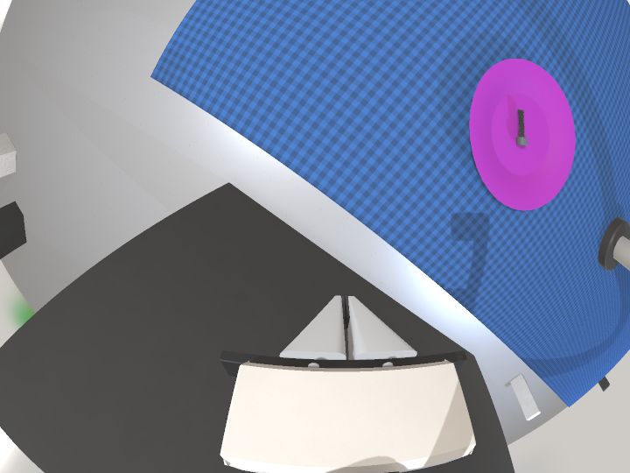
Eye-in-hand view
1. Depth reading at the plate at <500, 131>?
From the lens, the plate at <500, 131> is about 7.0 inches away.
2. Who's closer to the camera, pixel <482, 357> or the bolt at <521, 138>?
Of the bolt at <521, 138> and pixel <482, 357>, the one nearer the lens is the bolt at <521, 138>.
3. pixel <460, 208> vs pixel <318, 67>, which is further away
Of pixel <460, 208> and pixel <318, 67>, the one with the larger depth is pixel <460, 208>.
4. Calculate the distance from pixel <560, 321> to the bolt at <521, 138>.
Measured point to point, pixel <560, 321> and the bolt at <521, 138> are 13.9 inches apart.
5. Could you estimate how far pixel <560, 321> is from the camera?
Measured from the camera, pixel <560, 321> is 10.5 inches away.
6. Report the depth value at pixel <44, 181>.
Measured from the camera, pixel <44, 181> is 38.2 inches away.
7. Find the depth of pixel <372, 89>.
The distance from the camera to pixel <372, 89> is 7.3 inches.
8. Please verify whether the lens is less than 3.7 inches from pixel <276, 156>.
No.
